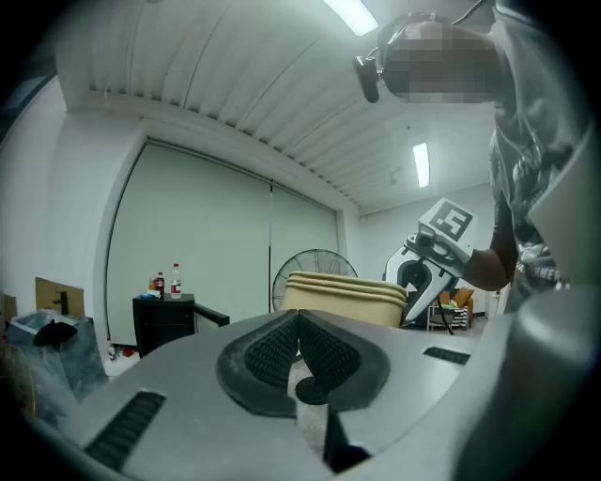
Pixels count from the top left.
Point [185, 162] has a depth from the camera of 45 in.
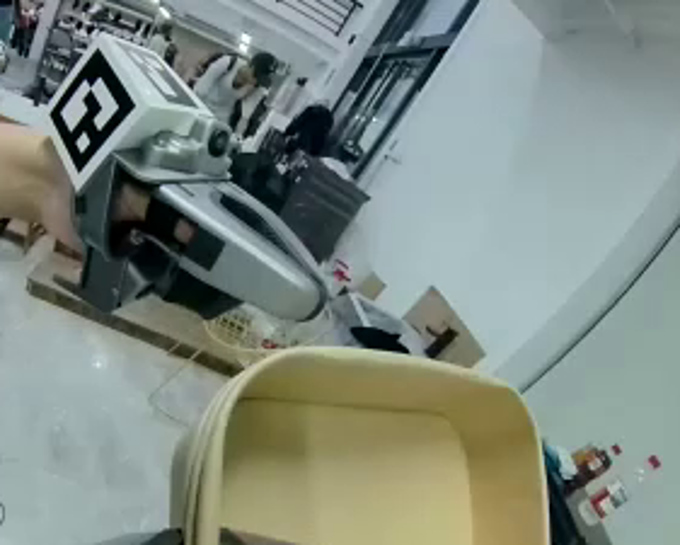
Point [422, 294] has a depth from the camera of 83 in.
